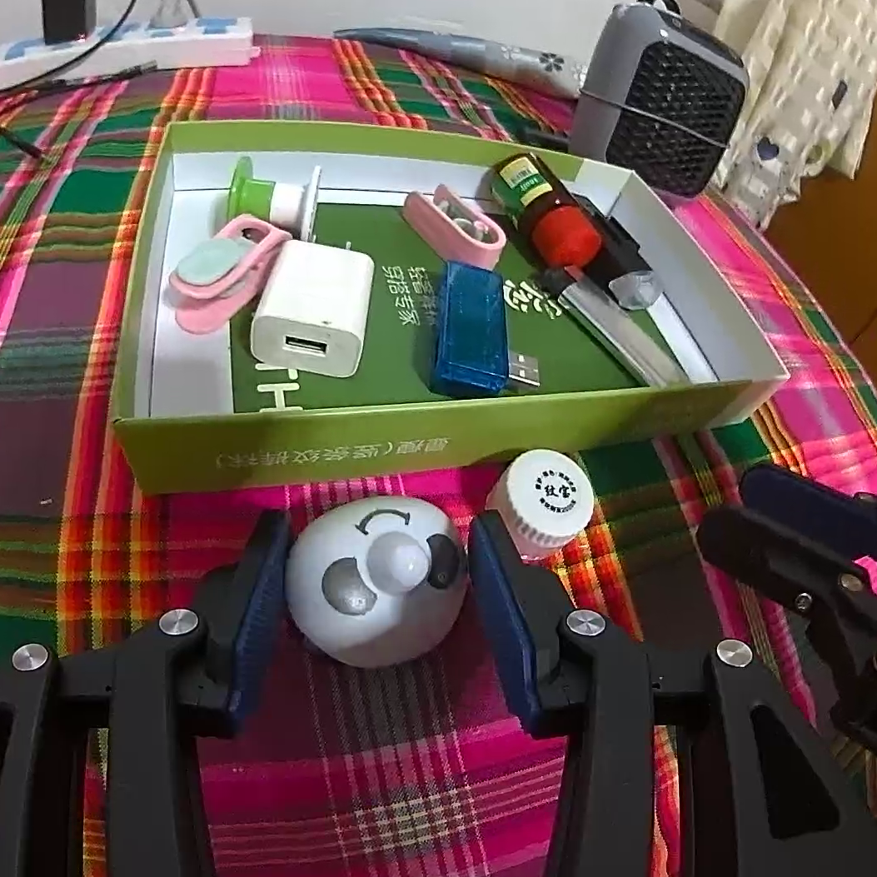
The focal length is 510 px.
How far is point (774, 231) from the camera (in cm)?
80.5
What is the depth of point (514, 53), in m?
0.384
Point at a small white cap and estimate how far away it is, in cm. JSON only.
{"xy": [542, 496], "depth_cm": 12.7}
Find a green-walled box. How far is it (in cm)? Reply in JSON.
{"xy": [209, 440], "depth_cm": 10.8}
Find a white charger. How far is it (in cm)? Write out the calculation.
Position in the image: (311, 316)
Opposite edges: (260, 299), (366, 316)
Span in pixels = sqrt((366 - 260)^2 + (316 - 299)^2) = 107 px
True span: about 3.1 cm
Depth = focal length * true span / span in pixels = 510 * 3.1 / 107 = 14.8 cm
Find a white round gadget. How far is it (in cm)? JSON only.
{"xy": [376, 575], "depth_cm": 10.3}
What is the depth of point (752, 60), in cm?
42.0
